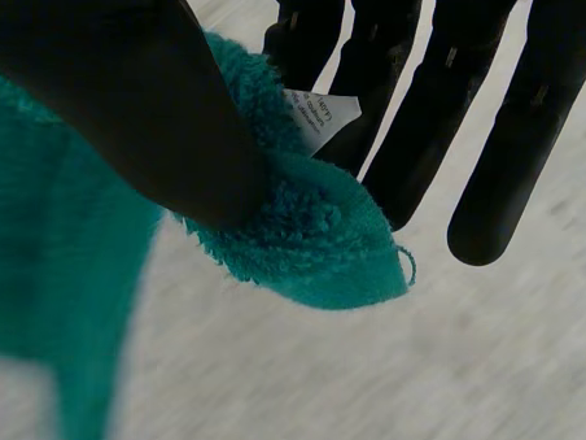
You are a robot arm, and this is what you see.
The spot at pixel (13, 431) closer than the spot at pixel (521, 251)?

yes

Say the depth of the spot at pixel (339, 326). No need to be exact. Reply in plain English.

The distance between the camera and the spot at pixel (339, 326) comes out to 522mm.

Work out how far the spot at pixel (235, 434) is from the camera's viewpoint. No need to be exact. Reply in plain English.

Measured from the camera, the spot at pixel (235, 434) is 485mm away.

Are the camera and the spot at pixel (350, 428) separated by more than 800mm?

no

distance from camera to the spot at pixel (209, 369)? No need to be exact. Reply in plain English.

In this image, the depth of the spot at pixel (209, 369) is roughly 500mm.

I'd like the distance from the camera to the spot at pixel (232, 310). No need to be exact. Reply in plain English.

The camera sees the spot at pixel (232, 310) at a depth of 519mm.

